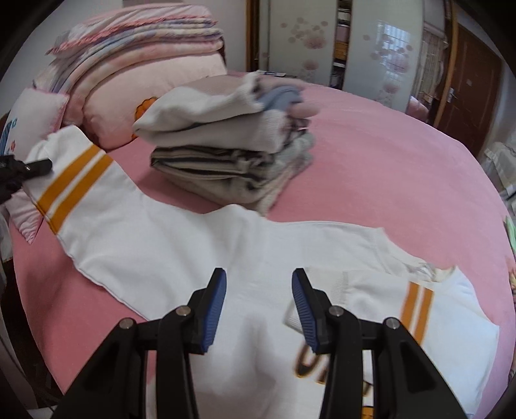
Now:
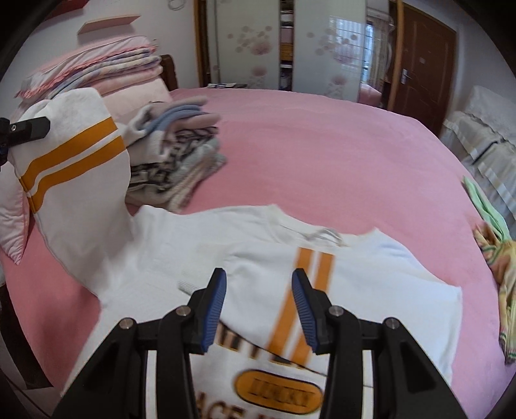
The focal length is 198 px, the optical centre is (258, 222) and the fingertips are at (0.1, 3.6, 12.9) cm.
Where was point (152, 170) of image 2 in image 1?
[255, 160]
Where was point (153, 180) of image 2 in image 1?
[252, 173]
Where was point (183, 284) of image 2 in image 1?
[291, 320]
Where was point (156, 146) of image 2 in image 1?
[275, 131]
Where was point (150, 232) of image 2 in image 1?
[242, 242]
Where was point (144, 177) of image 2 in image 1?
[243, 168]
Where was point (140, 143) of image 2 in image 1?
[244, 120]
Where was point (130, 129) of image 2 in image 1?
[242, 98]
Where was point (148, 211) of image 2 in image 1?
[238, 213]
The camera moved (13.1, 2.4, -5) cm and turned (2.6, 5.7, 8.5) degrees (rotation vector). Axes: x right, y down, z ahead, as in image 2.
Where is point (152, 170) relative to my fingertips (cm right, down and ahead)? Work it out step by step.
In image 1: (255, 160)
Lens distortion: too large to triangulate
Estimated depth: about 27.0 cm
Right of the camera: about -16.7 cm
Down from the camera: about -8.2 cm
From the fingertips = (right, down, depth) - fingertips = (-16.7, -8.2, 27.0) - (0.1, 3.6, 12.9) = (-16.8, -11.8, 14.1) cm
Would closing now pinch that exact spot? no
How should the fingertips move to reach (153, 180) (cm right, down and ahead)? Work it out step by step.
In image 1: (252, 173)
Lens distortion: too large to triangulate
Estimated depth: about 28.6 cm
Right of the camera: about -17.2 cm
Down from the camera: about -6.9 cm
From the fingertips = (right, down, depth) - fingertips = (-17.2, -6.9, 28.6) - (0.1, 3.6, 12.9) = (-17.3, -10.5, 15.7) cm
Would closing now pinch that exact spot? no
